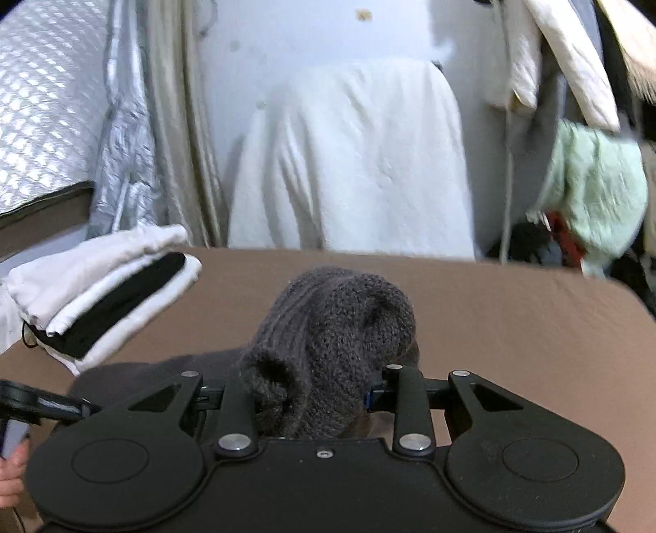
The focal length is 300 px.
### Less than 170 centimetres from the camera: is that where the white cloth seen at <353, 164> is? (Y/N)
Y

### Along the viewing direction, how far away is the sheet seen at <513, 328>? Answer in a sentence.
Seen from the camera, the sheet seen at <513, 328> lies at a depth of 41.2 centimetres.

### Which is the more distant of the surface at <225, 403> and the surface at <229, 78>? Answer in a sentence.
Measured from the camera, the farther of the surface at <225, 403> and the surface at <229, 78> is the surface at <229, 78>.

